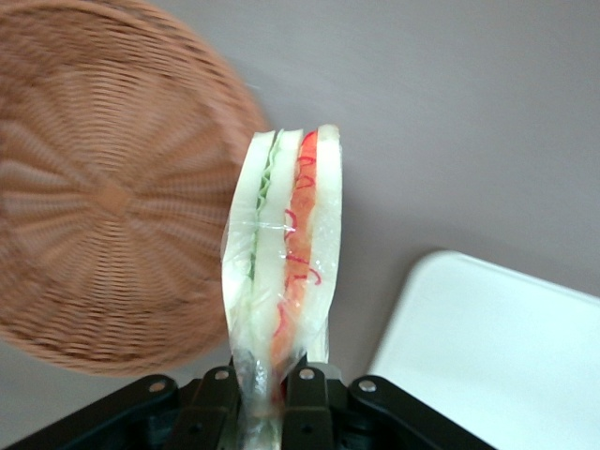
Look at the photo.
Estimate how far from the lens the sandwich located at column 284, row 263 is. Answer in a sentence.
Relative to the camera, the sandwich located at column 284, row 263 sits at a depth of 136 millimeters.
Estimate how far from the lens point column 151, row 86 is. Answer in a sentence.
Relative to the camera, point column 151, row 86 sits at a depth of 289 millimeters.
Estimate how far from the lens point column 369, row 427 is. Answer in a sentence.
Relative to the camera, point column 369, row 427 sits at a depth of 103 millimeters.
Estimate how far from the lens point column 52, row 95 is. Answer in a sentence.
Relative to the camera, point column 52, row 95 sits at a depth of 296 millimeters.
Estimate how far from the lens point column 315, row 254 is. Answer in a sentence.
Relative to the camera, point column 315, row 254 sits at a depth of 139 millimeters.
